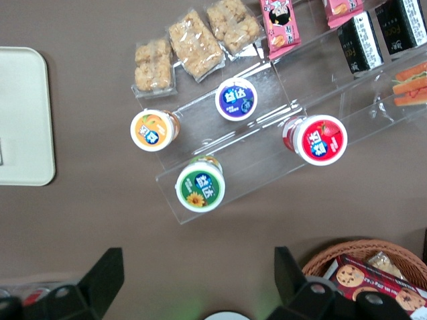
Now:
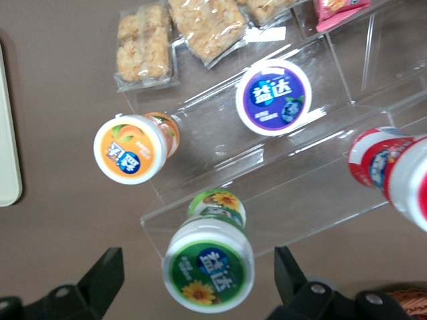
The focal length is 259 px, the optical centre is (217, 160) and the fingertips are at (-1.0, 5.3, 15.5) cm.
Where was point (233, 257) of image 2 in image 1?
[213, 178]
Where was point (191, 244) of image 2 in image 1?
[191, 171]
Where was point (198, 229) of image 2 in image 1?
[195, 164]
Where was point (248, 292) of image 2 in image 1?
[221, 198]
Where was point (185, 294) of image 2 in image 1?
[188, 200]
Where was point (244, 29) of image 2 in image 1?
[222, 56]
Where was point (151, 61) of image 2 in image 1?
[159, 77]
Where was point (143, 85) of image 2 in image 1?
[153, 93]
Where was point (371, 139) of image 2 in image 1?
[292, 122]
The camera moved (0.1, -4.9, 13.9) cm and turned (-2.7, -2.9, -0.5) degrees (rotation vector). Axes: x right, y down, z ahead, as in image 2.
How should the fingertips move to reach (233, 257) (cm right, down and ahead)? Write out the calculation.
In image 1: (213, 178)
Lens distortion: small
Corrected for the turn = (213, 178) rotated by (2.7, 2.9, 0.5) degrees = (226, 166)
Shift in y = 166 − 257 = -91 px
Pixels from centre = 166 − 160 = 6 px
Depth = (focal length × move down − pixels from centre × move ahead) ÷ shift = (259 × (-4.9) − 6 × 13.9) ÷ (-91) = (-1269.1 − 83.4) ÷ (-91) = -1352.5 ÷ (-91) = 14.9 cm
Right of the camera = (x − centre x) × depth ÷ focal length = (233 − 217) × 14.9 ÷ 259 = 0.9 cm
Down from the camera = (y − centre y) × depth ÷ focal length = (257 − 160) × 14.9 ÷ 259 = 5.6 cm
From the fingertips = (right, down, depth) − fingertips = (0.9, 5.6, 14.9) − (-1.0, 5.3, 15.5) = (1.9, 0.3, -0.6) cm
Is that point where the fingertips would close? yes
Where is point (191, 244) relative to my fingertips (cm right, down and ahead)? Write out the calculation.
In image 1: (191, 171)
Lens distortion: small
Corrected for the turn = (191, 171) rotated by (2.7, 2.9, 0.5) degrees = (204, 159)
Shift in y = 159 − 244 = -85 px
Pixels from centre = 159 − 160 = -1 px
Depth = (focal length × move down − pixels from centre × move ahead) ÷ shift = (259 × (-4.9) − (-1) × 13.9) ÷ (-85) = (-1269.1 − (-13.9)) ÷ (-85) = -1255.2 ÷ (-85) = 14.8 cm
Right of the camera = (x − centre x) × depth ÷ focal length = (191 − 217) × 14.8 ÷ 259 = -1.5 cm
Down from the camera = (y − centre y) × depth ÷ focal length = (244 − 160) × 14.8 ÷ 259 = 4.8 cm
From the fingertips = (right, down, depth) − fingertips = (-1.5, 4.8, 14.8) − (-1.0, 5.3, 15.5) = (-0.5, -0.5, -0.7) cm
Is that point where the fingertips would close? yes
